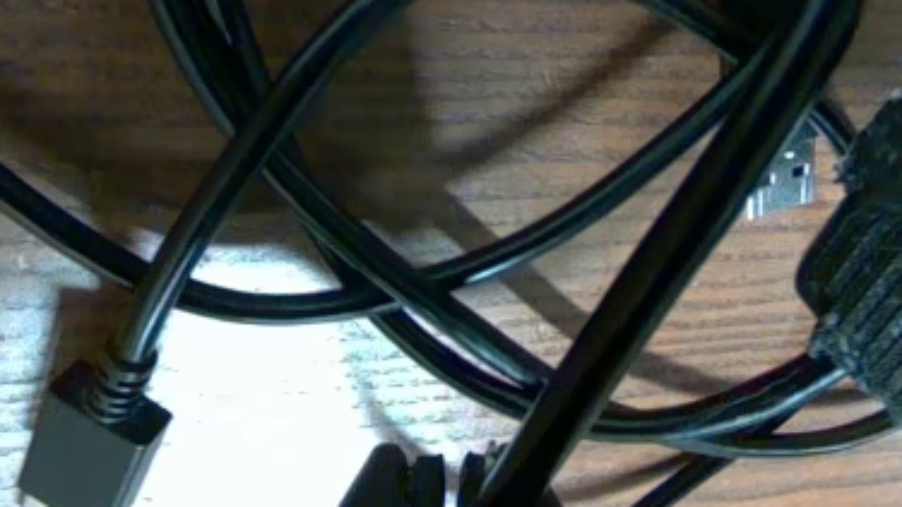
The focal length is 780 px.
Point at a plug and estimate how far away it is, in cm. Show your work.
Pixel: (87, 455)
Opposite edges: (31, 444), (135, 490)
Apparent size = sqrt((135 - 31)^2 + (490 - 444)^2) = 114 px
Physical size: about 1.5 cm
Distance = focal length * physical size / apparent size = 780 * 1.5 / 114 = 10.3 cm
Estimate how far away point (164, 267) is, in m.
0.092
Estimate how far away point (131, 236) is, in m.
0.103
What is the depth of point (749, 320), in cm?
14.2
